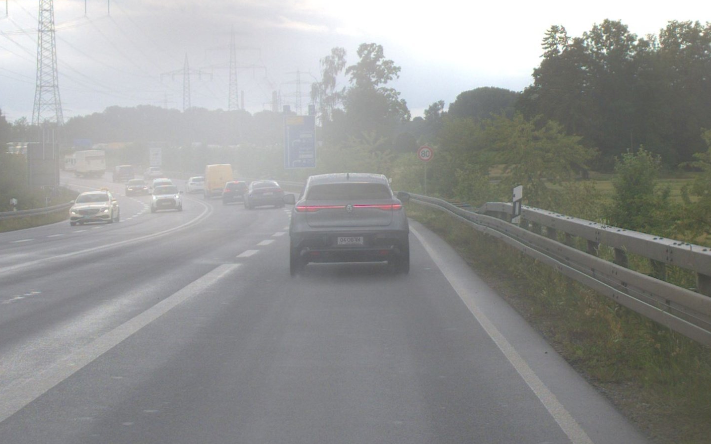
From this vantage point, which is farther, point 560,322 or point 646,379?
point 560,322

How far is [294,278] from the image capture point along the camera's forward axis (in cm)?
2412

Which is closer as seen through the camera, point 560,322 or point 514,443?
point 514,443

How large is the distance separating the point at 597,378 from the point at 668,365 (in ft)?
2.20

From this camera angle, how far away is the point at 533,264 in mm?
24302

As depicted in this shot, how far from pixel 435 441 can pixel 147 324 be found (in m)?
7.91

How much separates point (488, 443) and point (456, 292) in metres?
11.1

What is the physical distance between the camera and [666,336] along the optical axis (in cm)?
1327

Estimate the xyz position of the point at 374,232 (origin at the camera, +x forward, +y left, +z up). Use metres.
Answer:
(23.63, -0.26, -0.15)

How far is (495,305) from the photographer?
18775 millimetres

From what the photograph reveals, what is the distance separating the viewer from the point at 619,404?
35.4ft

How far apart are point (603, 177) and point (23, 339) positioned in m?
59.0

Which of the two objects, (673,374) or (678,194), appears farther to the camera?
(678,194)

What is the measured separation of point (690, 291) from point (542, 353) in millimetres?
2884

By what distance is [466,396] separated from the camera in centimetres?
1132

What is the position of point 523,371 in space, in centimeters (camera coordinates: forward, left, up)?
(1273, -125, -111)

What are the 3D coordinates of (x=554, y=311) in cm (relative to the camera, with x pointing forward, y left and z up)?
(1784, -209, -93)

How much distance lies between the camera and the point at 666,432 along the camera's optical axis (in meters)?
10.1

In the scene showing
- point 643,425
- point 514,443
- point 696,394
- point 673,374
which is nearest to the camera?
point 514,443

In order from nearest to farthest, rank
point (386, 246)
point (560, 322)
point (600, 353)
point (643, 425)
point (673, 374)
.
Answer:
point (643, 425) < point (673, 374) < point (600, 353) < point (560, 322) < point (386, 246)

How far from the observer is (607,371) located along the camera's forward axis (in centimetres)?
1269

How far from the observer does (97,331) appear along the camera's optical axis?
53.6ft

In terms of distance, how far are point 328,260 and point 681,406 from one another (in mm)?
13055
